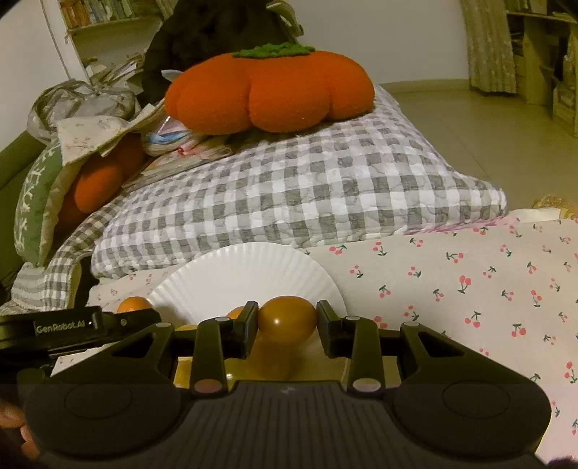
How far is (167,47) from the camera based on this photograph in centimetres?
78.2

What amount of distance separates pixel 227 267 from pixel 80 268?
0.33 m

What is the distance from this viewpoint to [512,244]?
0.19 m

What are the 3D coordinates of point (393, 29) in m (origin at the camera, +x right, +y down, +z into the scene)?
(0.751, -1.527, 1.330)

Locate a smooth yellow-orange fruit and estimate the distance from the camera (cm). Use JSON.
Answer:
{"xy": [287, 314], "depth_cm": 13.1}

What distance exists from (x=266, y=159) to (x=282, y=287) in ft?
0.58

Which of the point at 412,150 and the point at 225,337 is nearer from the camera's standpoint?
the point at 225,337

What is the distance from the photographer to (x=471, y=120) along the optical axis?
115.2 centimetres

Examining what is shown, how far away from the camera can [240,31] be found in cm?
69.3

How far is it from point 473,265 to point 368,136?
0.616ft

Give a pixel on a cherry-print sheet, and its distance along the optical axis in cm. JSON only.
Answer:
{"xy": [470, 289], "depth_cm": 18.8}

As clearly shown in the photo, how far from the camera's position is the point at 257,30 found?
67.7 cm

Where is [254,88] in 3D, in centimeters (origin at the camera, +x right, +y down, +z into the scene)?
(-4.2, -20.5, 30.7)

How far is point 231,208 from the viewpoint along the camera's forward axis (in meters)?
0.30

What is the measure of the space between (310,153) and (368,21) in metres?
1.87

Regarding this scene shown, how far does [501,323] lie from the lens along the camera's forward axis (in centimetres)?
15.5

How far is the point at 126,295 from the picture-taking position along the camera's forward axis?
325 mm

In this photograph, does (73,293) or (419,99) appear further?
(419,99)

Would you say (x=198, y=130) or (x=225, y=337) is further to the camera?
(x=198, y=130)
